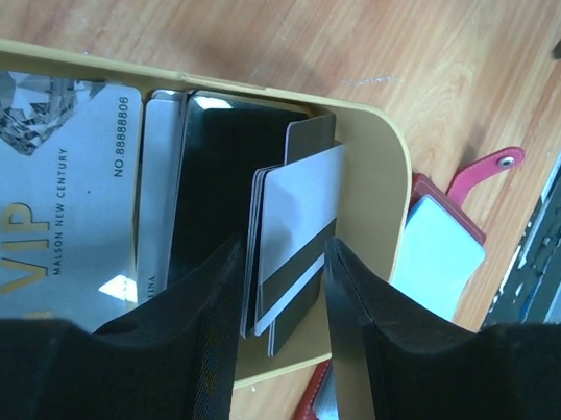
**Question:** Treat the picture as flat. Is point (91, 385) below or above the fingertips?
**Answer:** Below.

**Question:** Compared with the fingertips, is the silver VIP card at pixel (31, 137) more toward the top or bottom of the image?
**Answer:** Top.

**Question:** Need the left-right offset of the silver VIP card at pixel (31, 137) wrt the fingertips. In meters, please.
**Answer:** Left: 0.071 meters.

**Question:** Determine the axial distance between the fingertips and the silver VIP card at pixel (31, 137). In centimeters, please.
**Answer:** About 0.6 centimeters.

